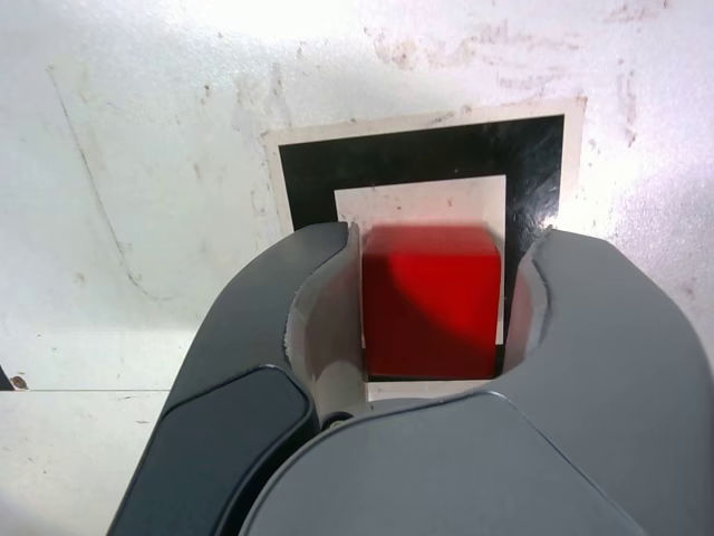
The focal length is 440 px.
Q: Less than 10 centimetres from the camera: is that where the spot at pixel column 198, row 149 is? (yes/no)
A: no
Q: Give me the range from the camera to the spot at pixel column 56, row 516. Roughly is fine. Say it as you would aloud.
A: twenty-seven centimetres
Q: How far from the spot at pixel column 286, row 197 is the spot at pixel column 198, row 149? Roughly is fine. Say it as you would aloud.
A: four centimetres
